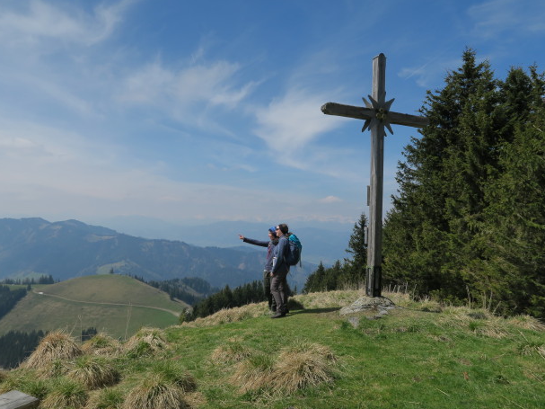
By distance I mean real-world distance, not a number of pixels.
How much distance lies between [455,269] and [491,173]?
4957 millimetres

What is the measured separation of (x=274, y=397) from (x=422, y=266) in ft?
52.2

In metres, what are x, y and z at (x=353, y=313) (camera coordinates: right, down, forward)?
(2.12, 2.86, 8.44)

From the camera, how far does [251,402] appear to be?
457 cm

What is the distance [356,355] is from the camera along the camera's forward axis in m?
6.00

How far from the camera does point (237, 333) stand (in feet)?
26.8

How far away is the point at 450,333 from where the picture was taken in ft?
22.5

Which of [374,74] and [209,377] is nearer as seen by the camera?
[209,377]

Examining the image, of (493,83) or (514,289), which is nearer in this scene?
(514,289)

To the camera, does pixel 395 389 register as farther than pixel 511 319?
No

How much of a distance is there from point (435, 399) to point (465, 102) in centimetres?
1941

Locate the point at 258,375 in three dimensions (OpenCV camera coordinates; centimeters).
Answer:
(-23, 271, 507)

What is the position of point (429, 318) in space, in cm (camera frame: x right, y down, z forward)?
(375, 273, 769)

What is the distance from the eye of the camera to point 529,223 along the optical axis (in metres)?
10.5

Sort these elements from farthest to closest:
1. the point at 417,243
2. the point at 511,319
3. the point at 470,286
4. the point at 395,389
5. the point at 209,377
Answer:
the point at 417,243
the point at 470,286
the point at 511,319
the point at 209,377
the point at 395,389

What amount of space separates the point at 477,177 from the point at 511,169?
4.34 m

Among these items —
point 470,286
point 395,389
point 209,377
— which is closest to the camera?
point 395,389

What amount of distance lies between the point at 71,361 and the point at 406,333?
717cm

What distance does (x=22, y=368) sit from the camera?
7.15 metres

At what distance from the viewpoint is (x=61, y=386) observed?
5.02 metres

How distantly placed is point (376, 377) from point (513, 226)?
9.96 meters

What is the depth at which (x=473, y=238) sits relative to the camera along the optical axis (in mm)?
14766

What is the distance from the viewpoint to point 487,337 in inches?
264
